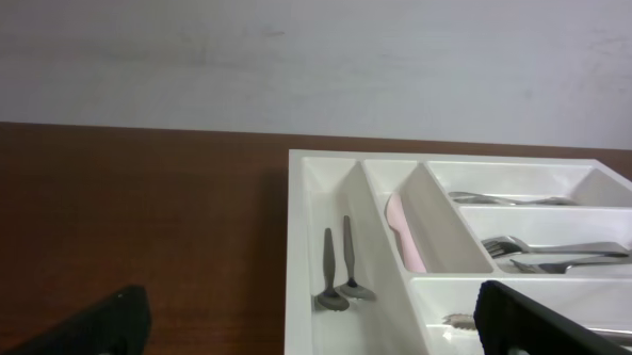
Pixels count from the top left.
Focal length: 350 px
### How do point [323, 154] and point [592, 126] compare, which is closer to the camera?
point [323, 154]

